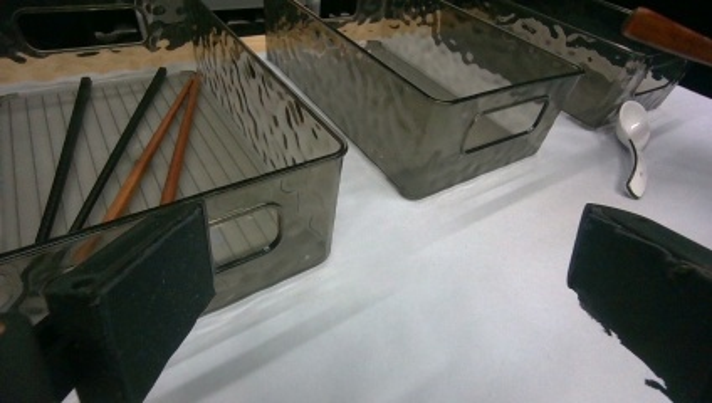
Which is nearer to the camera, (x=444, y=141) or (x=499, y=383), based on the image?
(x=499, y=383)

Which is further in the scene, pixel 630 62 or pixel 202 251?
pixel 630 62

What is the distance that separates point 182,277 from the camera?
0.070 meters

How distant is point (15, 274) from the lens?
0.357 ft

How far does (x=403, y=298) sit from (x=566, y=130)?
0.892 feet

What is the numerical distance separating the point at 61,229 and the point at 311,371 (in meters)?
0.162

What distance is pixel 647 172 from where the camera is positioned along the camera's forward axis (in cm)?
32.1

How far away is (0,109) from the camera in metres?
0.269

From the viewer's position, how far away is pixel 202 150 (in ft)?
0.867

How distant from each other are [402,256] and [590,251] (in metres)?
0.146

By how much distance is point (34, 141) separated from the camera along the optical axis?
25.0cm

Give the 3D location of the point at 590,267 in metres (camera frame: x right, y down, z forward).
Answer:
(0.050, 0.014, 0.078)

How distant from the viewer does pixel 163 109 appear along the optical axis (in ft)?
0.970

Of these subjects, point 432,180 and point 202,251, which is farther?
point 432,180

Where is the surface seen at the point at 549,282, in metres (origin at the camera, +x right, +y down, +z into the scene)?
(0.117, 0.049, 0.219)

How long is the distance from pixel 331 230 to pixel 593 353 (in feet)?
0.497

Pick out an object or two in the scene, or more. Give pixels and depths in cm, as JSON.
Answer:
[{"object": "white ceramic spoon", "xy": [632, 146], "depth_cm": 32.0}]

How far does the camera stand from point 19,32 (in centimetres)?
26.7
